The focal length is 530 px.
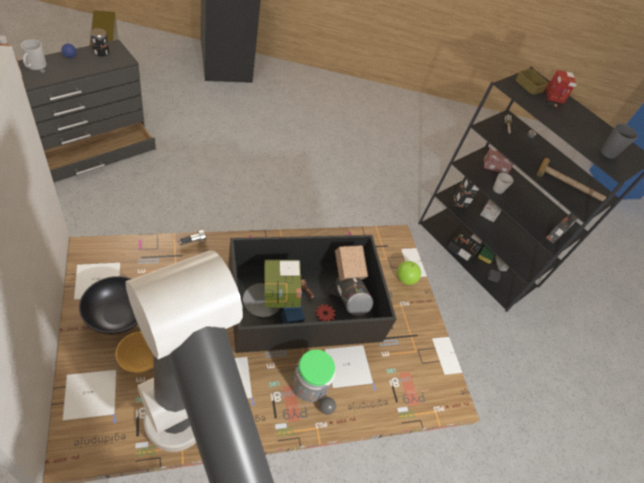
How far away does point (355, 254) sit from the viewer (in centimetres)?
136.7

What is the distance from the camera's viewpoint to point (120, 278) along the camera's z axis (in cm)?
128.4

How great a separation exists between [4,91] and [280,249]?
0.71 m

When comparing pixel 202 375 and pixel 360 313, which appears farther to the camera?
pixel 360 313

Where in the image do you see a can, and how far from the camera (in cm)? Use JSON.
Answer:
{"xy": [354, 295], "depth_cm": 128.2}

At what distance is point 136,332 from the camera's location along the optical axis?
3.985 feet

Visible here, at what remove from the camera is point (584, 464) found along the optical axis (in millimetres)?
2265

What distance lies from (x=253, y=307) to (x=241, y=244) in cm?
16.4

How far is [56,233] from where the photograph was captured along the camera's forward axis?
4.098 feet

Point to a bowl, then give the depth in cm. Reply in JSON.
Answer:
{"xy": [134, 353], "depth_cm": 121.8}

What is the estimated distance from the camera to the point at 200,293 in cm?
60.9

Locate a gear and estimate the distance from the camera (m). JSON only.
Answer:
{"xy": [325, 310], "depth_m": 1.375}

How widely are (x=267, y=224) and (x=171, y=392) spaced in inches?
75.13

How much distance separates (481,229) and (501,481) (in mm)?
1171

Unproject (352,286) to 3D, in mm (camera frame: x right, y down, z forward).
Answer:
(77, 114, 1313)

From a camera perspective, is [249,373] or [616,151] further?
[616,151]

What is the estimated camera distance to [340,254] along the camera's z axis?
135.9 cm

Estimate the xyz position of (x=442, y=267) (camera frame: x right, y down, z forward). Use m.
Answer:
(0.639, 0.139, 2.791)

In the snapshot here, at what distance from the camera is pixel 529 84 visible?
2222 mm

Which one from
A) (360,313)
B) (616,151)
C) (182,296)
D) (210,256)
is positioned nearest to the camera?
(182,296)

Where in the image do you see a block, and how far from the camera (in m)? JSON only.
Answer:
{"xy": [292, 315], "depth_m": 1.306}
